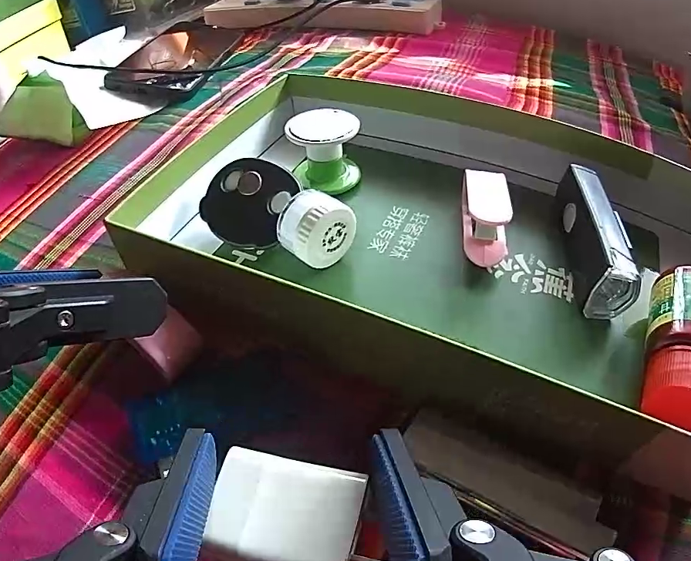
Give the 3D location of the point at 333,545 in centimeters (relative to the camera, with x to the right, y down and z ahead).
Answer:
(-0.1, 6.3, 10.2)

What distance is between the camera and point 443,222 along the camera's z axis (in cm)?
21.1

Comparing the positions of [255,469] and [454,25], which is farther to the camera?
[454,25]

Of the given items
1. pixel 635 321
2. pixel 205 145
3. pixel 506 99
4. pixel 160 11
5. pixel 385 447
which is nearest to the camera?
pixel 385 447

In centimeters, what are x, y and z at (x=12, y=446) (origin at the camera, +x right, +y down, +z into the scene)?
(-12.7, 6.2, 14.1)

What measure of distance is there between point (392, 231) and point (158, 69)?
0.25 metres

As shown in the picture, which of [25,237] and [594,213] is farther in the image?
[25,237]

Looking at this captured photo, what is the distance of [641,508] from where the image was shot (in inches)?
4.68

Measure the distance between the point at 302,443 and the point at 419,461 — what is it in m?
0.04

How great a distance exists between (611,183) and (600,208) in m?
0.05

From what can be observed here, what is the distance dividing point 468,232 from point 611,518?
122mm

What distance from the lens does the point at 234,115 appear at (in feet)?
0.74

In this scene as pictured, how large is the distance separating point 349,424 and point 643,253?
0.16 m

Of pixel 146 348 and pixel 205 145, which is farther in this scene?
pixel 205 145

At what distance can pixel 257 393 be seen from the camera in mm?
142

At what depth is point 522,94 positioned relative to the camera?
1.029 ft

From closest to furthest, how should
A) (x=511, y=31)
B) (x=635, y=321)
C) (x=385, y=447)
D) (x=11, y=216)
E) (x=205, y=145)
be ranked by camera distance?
(x=385, y=447)
(x=635, y=321)
(x=205, y=145)
(x=11, y=216)
(x=511, y=31)

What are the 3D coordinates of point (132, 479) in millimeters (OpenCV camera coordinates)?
(-69, 65, 135)

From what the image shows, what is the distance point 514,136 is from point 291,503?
19.9 centimetres

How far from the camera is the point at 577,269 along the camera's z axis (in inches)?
6.97

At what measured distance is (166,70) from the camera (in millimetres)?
324

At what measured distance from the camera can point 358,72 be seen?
0.33 meters

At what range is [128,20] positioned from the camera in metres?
0.55
